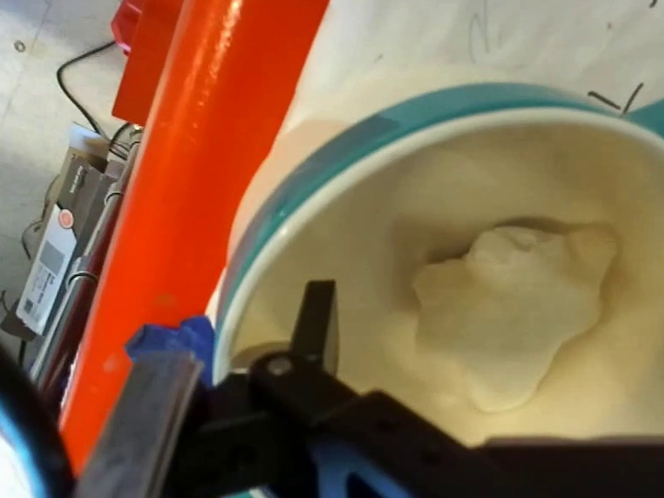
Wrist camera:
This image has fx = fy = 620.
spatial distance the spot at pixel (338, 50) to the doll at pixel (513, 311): 9.0 cm
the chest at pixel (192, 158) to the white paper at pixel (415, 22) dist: 7.2 cm
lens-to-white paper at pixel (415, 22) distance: 15.9 cm
